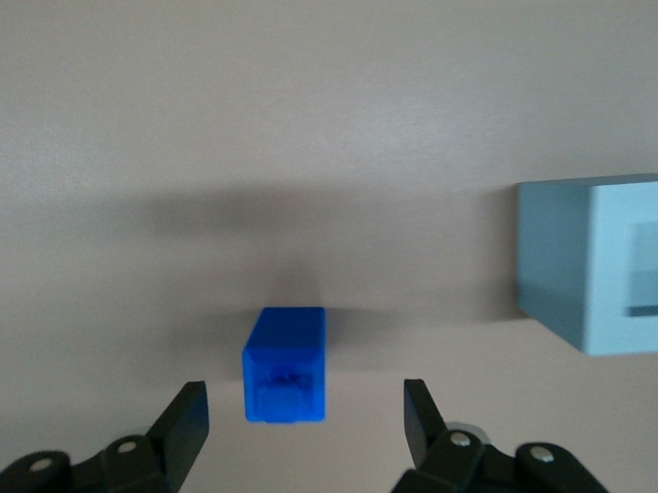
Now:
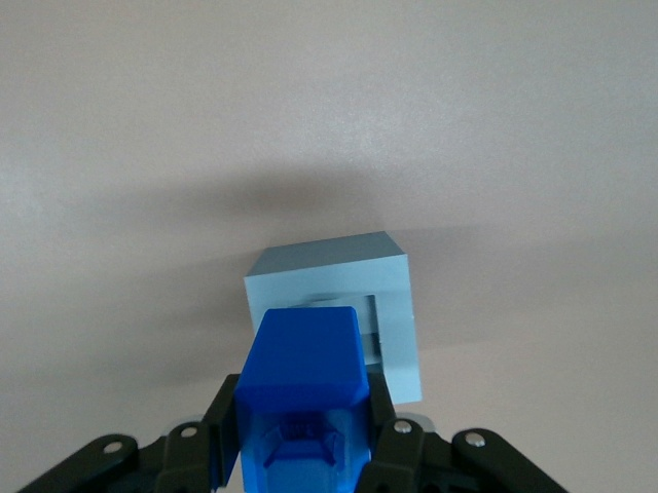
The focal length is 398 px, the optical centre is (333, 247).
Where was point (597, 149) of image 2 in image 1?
out of view
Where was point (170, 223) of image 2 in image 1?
[436, 148]
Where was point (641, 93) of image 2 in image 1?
out of view
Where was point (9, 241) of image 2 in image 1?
[253, 156]
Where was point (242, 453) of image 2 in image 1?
on the gripper
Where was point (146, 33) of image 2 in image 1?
out of view
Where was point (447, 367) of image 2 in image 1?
out of view
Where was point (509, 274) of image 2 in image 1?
out of view
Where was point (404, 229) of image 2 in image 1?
out of view
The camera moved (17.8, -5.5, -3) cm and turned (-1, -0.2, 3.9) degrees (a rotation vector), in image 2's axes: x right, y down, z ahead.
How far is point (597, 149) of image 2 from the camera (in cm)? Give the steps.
Match in image 1: out of view, so can't triangulate
Depth ≈ 27.6 cm
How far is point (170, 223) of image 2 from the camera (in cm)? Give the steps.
Match in image 1: (436, 148)
Lens distortion: small
Without the rotation = (436, 148) rotated by (1, 0.2, -3.9) degrees = (431, 134)
Parallax in x = 431 - 170 = 261 px
Pixels from centre = 431 - 333 = 98 px
Depth = (focal length * move right - pixels from centre * move ahead) / parallax = (398 * 17.8 - 98 * (-3)) / 261 = (7084.4 - (-294)) / 261 = 7378.4 / 261 = 28.3 cm
